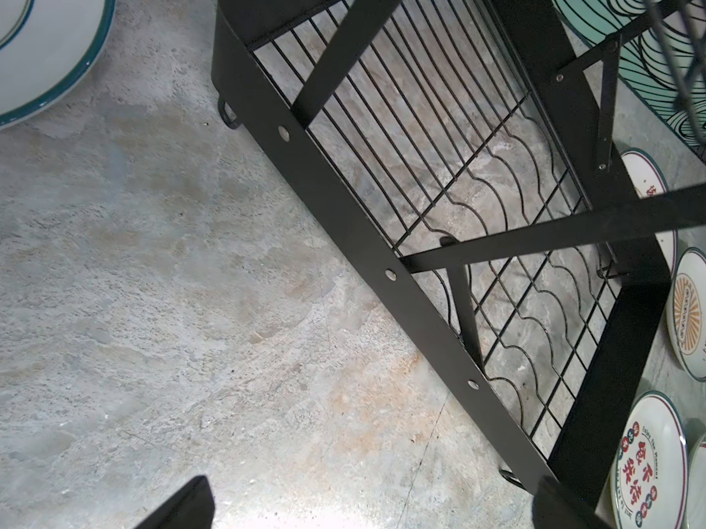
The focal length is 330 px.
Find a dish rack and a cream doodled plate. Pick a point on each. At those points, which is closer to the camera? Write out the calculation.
Dish rack: at (420, 111), depth ~ 28.9 cm
Cream doodled plate: at (694, 305), depth ~ 56.3 cm
Compare the depths: 28.9 < 56.3
Answer: dish rack
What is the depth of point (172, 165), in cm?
20.2
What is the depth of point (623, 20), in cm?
46.3
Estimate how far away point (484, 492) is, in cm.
31.2
